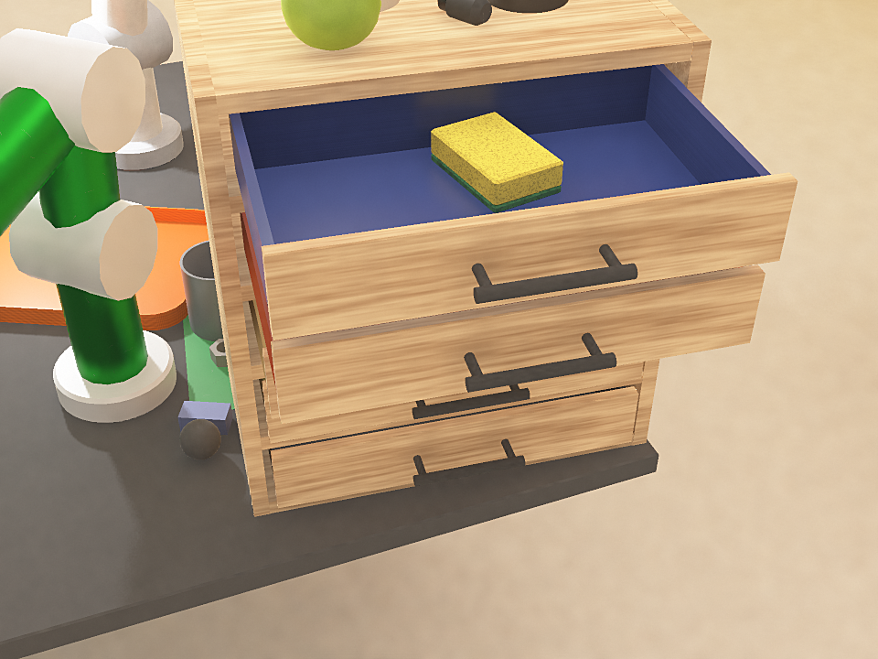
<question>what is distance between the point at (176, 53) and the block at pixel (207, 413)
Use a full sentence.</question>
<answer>The estimated distance from the block at pixel (207, 413) to the point at (176, 53) is 2.52 m.</answer>
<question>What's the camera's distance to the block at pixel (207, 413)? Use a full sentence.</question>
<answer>Looking through the camera, the block at pixel (207, 413) is about 1.21 m away.</answer>
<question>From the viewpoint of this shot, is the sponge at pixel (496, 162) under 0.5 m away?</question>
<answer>No</answer>
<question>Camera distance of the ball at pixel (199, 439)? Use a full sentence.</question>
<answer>Along the camera's viewing axis, the ball at pixel (199, 439) is 1.15 m out.</answer>
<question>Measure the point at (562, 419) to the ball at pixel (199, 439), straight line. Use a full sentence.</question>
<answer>The actual distance between the point at (562, 419) and the ball at pixel (199, 439) is close to 0.37 m.</answer>
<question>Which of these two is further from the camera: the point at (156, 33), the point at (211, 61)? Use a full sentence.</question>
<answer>Depth comparison of the point at (156, 33) and the point at (211, 61): the farther is the point at (156, 33).</answer>
